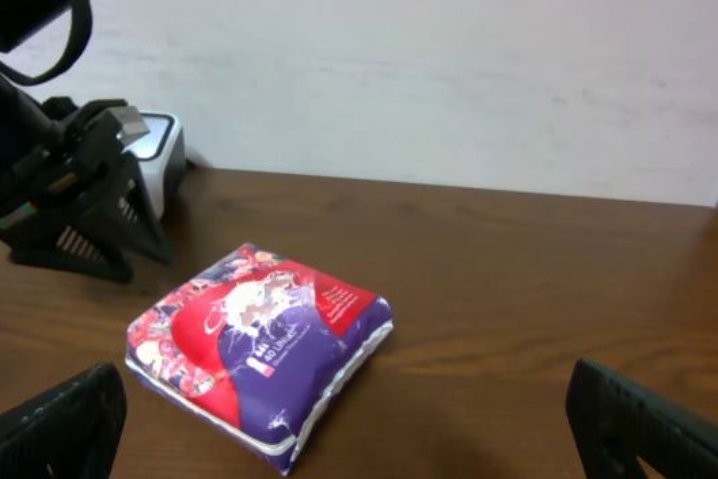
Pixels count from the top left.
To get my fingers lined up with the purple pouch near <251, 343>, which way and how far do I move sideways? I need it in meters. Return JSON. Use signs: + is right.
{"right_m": -0.051}

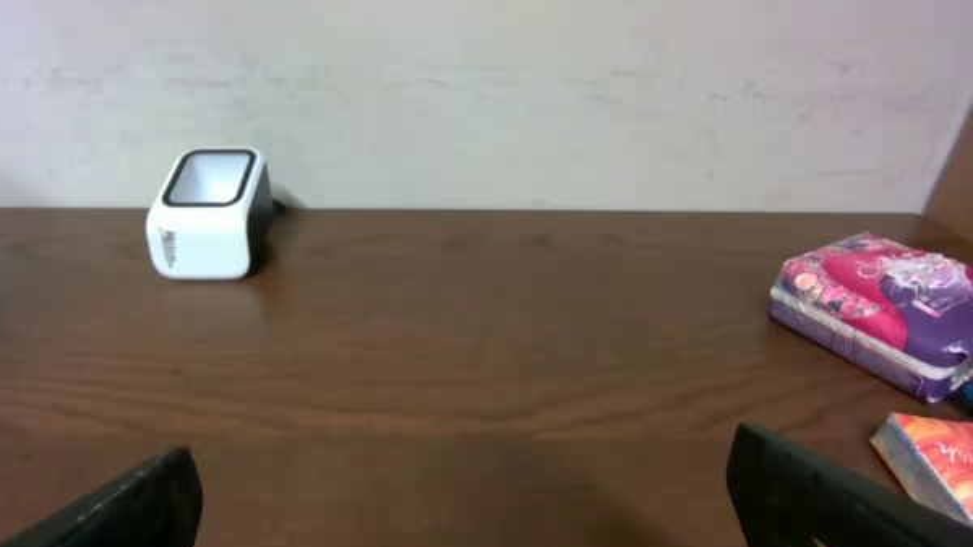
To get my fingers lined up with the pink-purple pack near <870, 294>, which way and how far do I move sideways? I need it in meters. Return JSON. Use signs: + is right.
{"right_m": 0.288}

